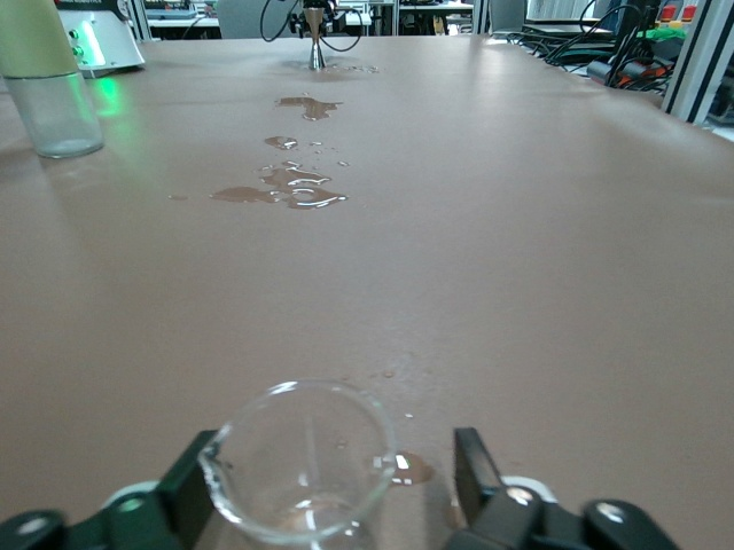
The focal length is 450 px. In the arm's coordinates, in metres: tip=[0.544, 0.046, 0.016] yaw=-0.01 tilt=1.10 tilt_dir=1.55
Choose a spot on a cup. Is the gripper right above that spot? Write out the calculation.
Cup: at (299, 469)
Spot straight below the gripper: (340, 452)
Offset right in the image ≈ -0.015 m
Offset up in the image ≈ -0.005 m
Image right, in the arm's axes = (cos(yaw), sin(yaw)) = (cos(-0.01), sin(-0.01)) = (1.000, -0.010)
Image up, in the arm's axes = (-sin(yaw), cos(yaw)) = (0.010, 1.000)
Move = offset right × image right + offset up × image up = -0.015 × (1.000, -0.010) + (-0.005) × (0.010, 1.000) = (-0.015, -0.005) m
Goal = tip + move = (0.544, 0.046) + (-0.015, -0.005) = (0.529, 0.041) m
Length of the move = √((-0.015)² + (-0.005)²) = 0.016 m
Lined up (within 0.02 m)? 0.016 < 0.02, so yes
